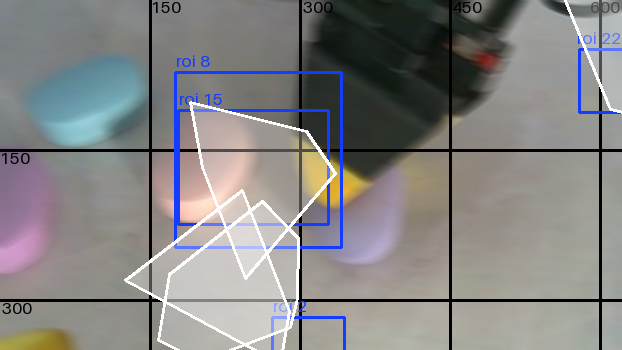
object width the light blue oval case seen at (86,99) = 5.8 cm.
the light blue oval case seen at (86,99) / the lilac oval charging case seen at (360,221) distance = 15.6 cm.
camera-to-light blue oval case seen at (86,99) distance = 29.1 cm.
